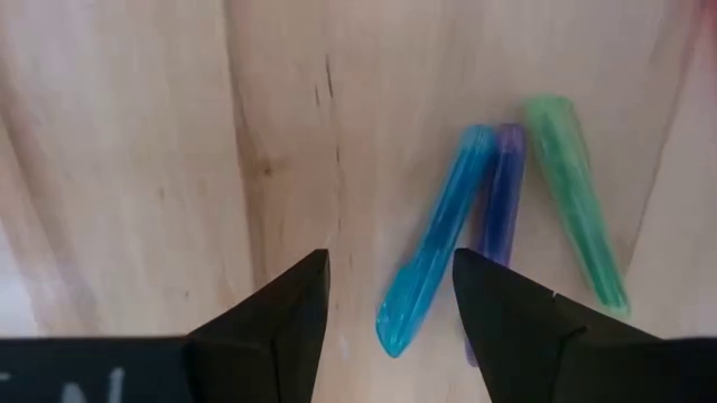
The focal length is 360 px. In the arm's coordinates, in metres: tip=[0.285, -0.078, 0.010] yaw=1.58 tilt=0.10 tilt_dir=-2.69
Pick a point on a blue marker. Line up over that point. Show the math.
Blue marker: pixel (436, 242)
Where the gripper would land: (392, 243)
Error right in the picture ≈ 0.014 m
Error up in the picture ≈ 0.003 m
Picture right, in the arm's axes = (cos(yaw), sin(yaw)) = (cos(1.58), sin(1.58)) = (-0.009, 1.000)
Picture up, in the arm's axes = (-sin(yaw), cos(yaw)) = (-1.000, -0.009)
Move = error right × picture right + error up × picture up = 0.014 × (-0.009, 1.000) + 0.003 × (-1.000, -0.009) = (-0.003, 0.014) m
Target = tip + move = (0.285, -0.078) + (-0.003, 0.014) = (0.282, -0.064) m
Length of the move = √((-0.003)² + 0.014²) = 0.014 m
Already lined up (within 0.02 m)? 0.014 < 0.02, so yes
